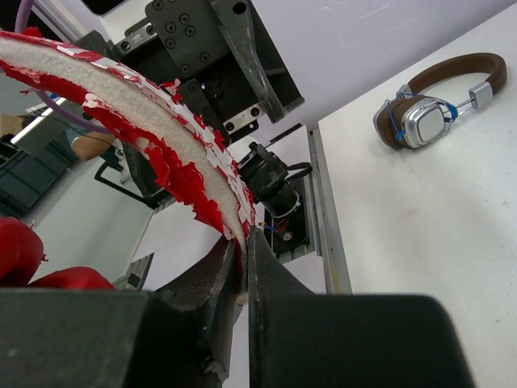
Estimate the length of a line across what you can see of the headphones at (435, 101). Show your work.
True size: about 22.0 cm
Opposite edges: (383, 140), (498, 55)
Size in the image = sqrt((498 - 383)^2 + (140 - 55)^2) = 143 px
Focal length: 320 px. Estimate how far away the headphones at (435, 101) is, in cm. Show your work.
Depth = focal length * true size / size in the image = 320 * 22.0 / 143 = 49.2 cm
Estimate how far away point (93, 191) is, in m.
2.716
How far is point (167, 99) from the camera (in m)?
0.114
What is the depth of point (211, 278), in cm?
8.6
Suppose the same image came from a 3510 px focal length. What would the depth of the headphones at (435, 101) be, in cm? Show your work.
Depth = focal length * true size / size in the image = 3510 * 22.0 / 143 = 540.0 cm
